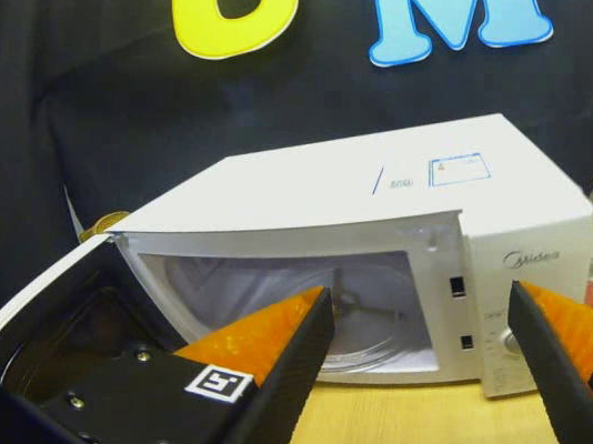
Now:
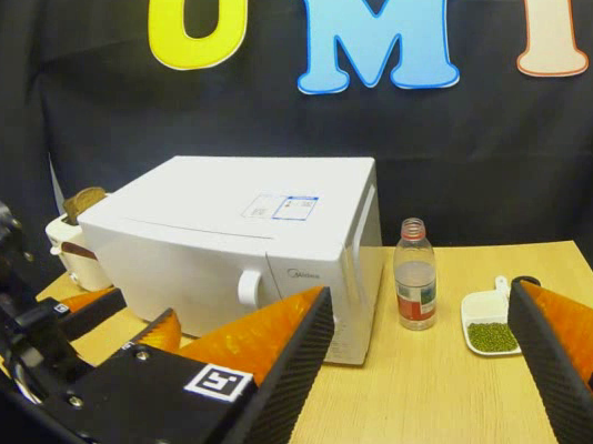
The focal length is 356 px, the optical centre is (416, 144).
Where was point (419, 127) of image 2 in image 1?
[518, 89]
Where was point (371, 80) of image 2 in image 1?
[457, 41]
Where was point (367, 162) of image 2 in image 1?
[499, 118]
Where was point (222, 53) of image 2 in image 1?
[271, 31]
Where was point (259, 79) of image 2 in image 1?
[317, 58]
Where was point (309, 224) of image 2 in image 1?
[500, 180]
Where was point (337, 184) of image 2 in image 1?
[485, 139]
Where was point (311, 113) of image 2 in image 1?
[384, 92]
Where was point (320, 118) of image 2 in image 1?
[396, 96]
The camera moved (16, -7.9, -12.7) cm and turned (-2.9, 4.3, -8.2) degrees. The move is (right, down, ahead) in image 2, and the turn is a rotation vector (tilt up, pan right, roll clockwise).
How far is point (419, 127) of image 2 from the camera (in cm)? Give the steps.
Same point in image 1: (518, 89)
Lens distortion: too large to triangulate
Depth by eye ≈ 75.1 cm
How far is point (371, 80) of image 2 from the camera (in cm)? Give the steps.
Same point in image 1: (457, 41)
Lens distortion: too large to triangulate
Depth by eye ≈ 73.1 cm
